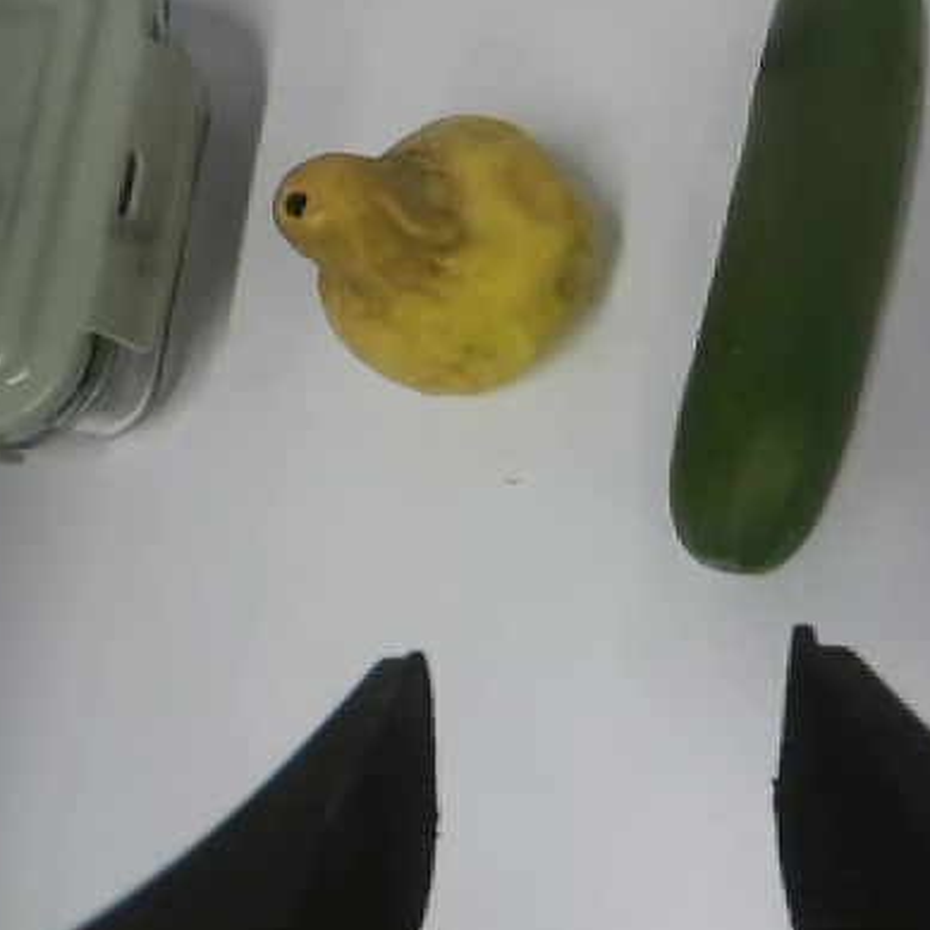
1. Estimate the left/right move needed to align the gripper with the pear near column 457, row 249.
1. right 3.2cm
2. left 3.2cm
2
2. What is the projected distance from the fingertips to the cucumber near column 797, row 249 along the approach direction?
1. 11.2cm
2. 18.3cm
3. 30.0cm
2
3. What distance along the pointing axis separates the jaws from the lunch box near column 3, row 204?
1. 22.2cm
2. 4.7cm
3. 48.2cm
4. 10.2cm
1
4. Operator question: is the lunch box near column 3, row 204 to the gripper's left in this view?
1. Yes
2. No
1
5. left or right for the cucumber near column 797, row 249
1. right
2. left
1
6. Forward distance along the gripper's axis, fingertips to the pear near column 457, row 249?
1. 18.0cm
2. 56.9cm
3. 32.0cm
1
